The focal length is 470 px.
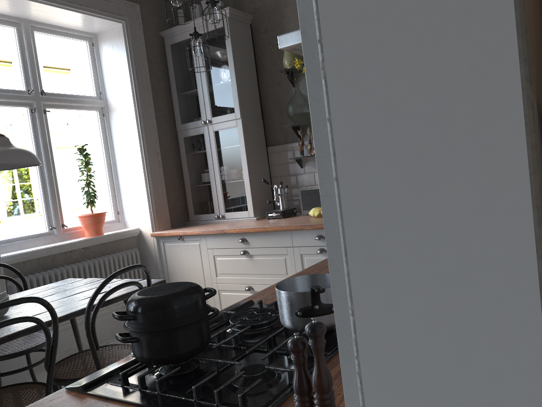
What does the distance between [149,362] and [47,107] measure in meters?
3.70

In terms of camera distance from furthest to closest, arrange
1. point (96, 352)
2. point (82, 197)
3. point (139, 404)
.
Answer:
point (82, 197)
point (96, 352)
point (139, 404)

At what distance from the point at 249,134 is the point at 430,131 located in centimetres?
397

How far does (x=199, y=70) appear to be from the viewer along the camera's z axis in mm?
4400

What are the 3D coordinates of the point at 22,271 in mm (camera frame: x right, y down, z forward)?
(-2034, 515, 3547)

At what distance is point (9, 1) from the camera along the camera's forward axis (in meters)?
3.48

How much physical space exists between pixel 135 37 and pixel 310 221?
2.40m

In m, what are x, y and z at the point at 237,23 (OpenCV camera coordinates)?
(-0.49, -1.64, 4.28)

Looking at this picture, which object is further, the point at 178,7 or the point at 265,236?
the point at 178,7

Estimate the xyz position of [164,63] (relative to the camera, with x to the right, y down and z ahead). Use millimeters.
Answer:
(-1254, -1384, 4651)

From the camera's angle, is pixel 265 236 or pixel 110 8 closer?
pixel 265 236

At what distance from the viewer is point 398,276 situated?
0.44 meters

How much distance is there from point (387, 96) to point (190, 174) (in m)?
4.35

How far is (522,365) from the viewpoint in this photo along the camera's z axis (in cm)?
39

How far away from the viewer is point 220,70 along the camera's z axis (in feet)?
14.1

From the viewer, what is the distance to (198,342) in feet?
3.25

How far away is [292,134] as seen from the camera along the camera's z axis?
4.43 meters

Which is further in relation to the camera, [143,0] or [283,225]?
[143,0]

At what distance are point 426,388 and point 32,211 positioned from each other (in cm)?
814

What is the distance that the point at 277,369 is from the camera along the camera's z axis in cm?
90

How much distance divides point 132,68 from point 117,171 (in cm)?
98

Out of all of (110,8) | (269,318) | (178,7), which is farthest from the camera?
(178,7)

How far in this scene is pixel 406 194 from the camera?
1.39 feet
